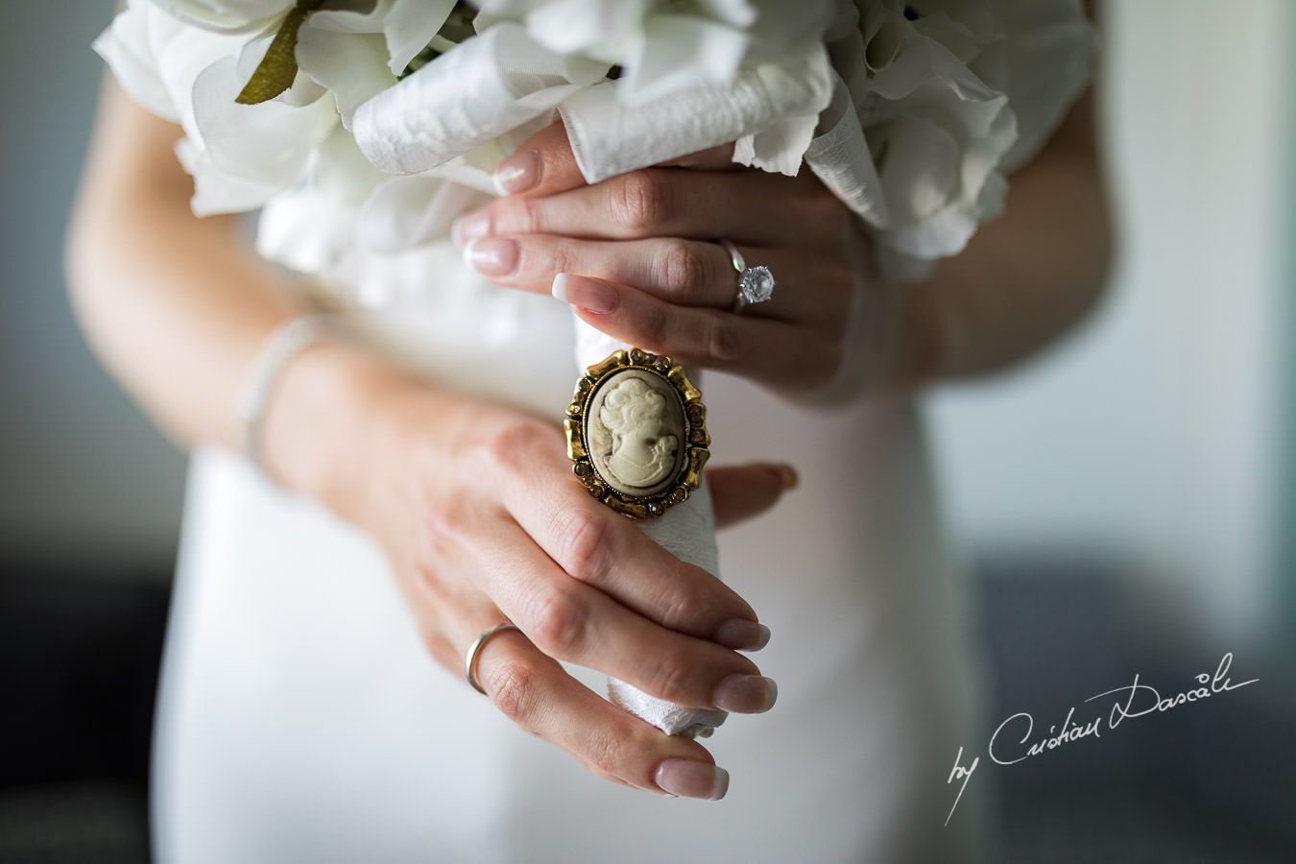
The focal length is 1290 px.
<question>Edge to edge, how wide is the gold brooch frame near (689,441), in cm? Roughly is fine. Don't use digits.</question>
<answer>Four centimetres</answer>
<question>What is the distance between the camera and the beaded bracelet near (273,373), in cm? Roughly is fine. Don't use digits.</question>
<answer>Forty-seven centimetres</answer>
